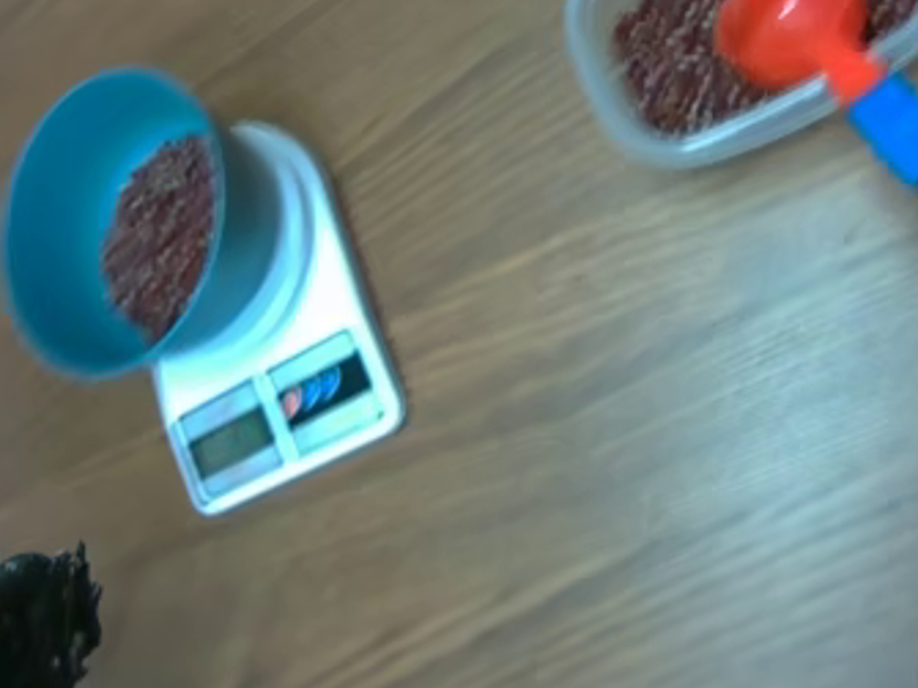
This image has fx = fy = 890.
lateral correction for the scale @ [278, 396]: 14.8 centimeters left
the scale forward offset from the fingertips along the tool axis: 36.8 centimeters
